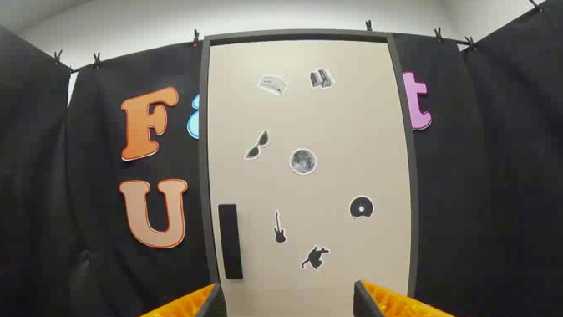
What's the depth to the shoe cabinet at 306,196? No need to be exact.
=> about 44 centimeters
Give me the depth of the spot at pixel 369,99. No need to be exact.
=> about 46 centimeters
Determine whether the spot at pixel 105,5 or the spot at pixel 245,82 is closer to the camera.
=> the spot at pixel 245,82
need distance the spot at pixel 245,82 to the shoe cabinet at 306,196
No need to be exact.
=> about 25 centimeters
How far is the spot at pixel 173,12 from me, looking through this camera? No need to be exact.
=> about 115 centimeters
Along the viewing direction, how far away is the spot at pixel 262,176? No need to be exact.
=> about 45 centimeters
